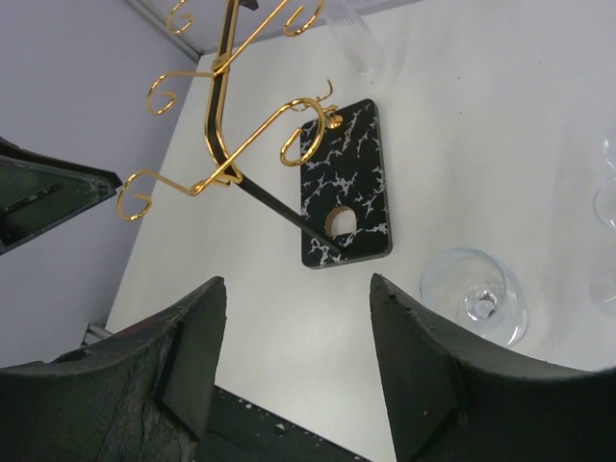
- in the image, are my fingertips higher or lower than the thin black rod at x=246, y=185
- lower
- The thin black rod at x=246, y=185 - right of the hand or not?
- no
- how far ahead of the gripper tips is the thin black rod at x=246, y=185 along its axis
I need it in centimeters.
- 20.3 centimeters
